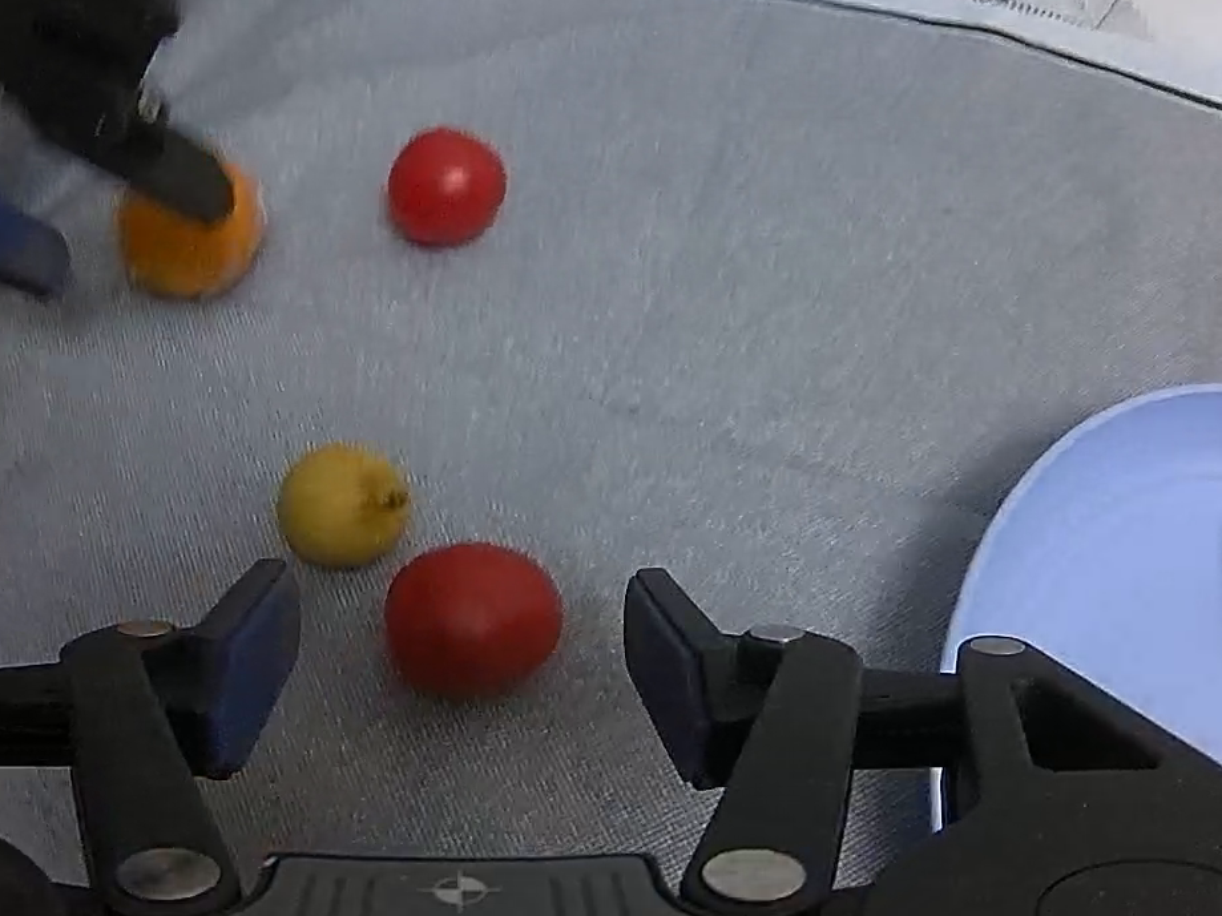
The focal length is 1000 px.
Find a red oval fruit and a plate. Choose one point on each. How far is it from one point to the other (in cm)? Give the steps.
Red oval fruit: at (475, 610), depth ≈ 18.2 cm
Plate: at (1125, 551), depth ≈ 19.4 cm
Offset in the image plane ≈ 15.4 cm
Depth offset = 19.4 - 18.2 = 1.2 cm
Total distance = sqrt(offset in the image plane^2 + depth offset^2) = sqrt(15.4^2 + 1.2^2) = 15.4 cm
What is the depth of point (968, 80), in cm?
31.5
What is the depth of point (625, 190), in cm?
28.6
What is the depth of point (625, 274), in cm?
26.6
